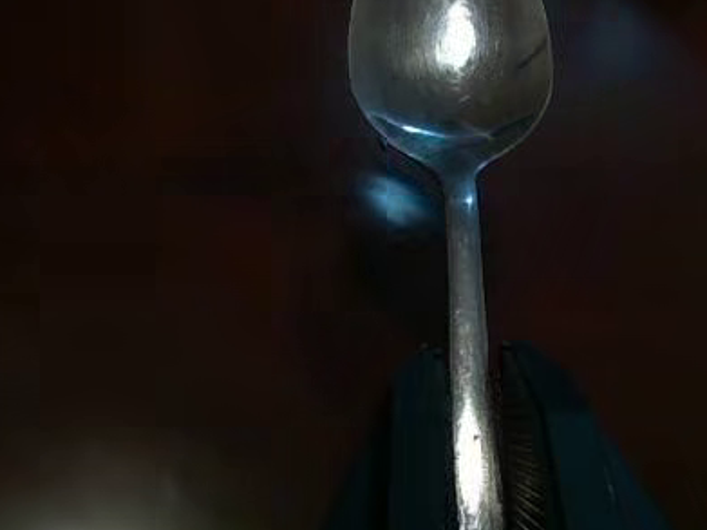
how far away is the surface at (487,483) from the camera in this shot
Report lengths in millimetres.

I'd say 92 millimetres.

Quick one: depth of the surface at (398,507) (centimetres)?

Estimated at 7.4 centimetres.

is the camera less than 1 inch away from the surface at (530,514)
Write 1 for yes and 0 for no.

0

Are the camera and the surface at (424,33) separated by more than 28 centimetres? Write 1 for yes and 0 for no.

0

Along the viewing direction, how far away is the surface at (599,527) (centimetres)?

Looks like 7.1 centimetres.

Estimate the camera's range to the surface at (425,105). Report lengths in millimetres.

Roughly 130 millimetres.

